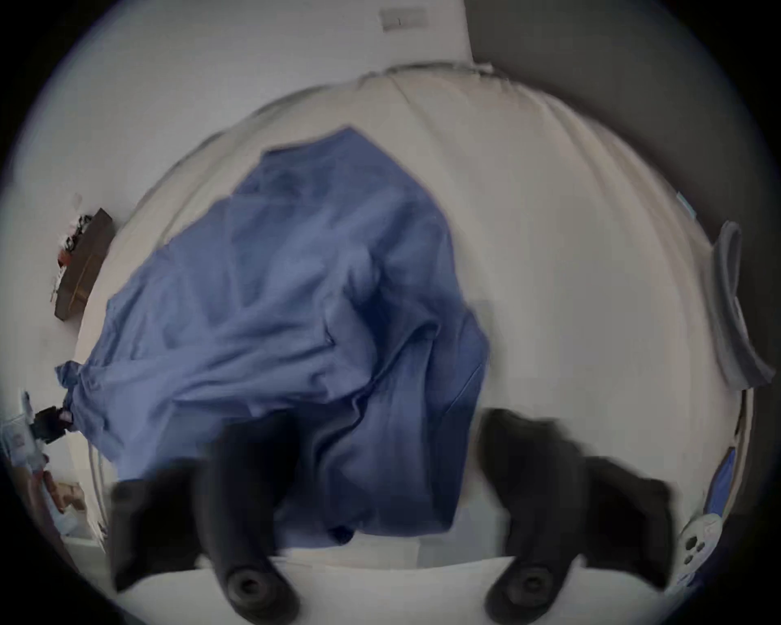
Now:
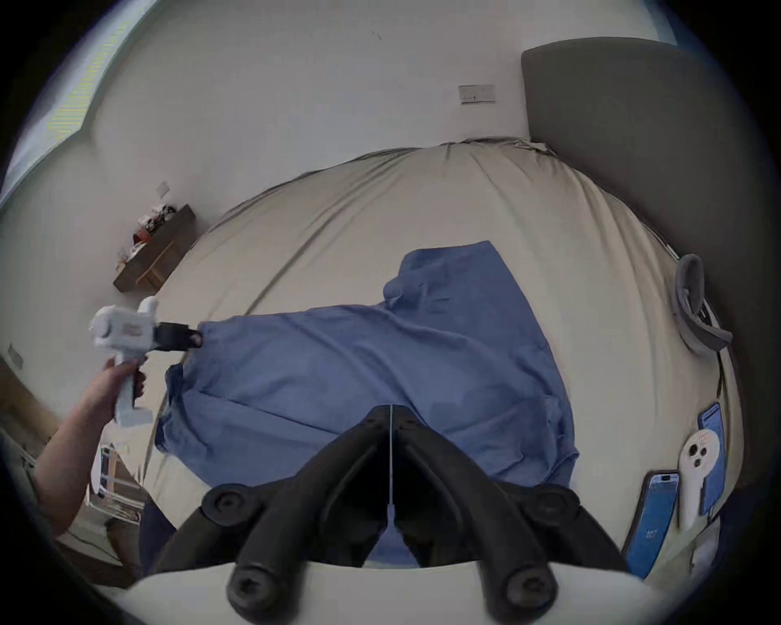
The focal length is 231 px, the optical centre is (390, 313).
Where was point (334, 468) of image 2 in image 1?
on the gripper
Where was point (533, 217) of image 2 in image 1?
[466, 132]
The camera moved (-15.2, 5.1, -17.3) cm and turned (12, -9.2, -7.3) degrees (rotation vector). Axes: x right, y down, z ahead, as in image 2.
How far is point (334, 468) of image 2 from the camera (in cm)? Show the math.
Same point in image 1: it moves with the camera, so can't triangulate
Depth ≈ 6.1 cm
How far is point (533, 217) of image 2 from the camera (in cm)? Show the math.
Same point in image 1: (466, 132)
Lens distortion: too large to triangulate
Depth ≈ 40.0 cm
